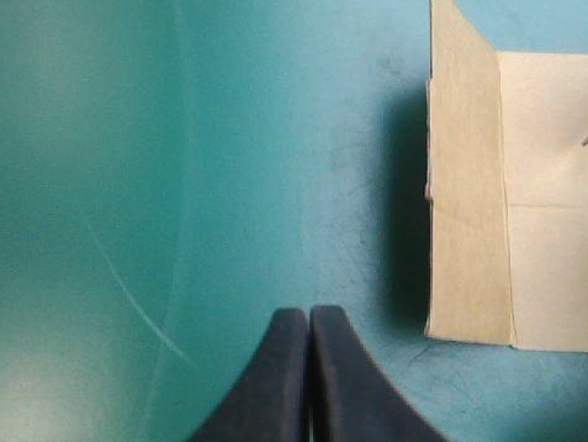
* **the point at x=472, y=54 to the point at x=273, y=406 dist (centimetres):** 28
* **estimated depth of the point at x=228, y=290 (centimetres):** 34
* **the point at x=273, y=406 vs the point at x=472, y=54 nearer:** point at x=273, y=406
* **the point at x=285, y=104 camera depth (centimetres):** 37
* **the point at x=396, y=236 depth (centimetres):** 35
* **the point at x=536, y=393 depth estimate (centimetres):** 34
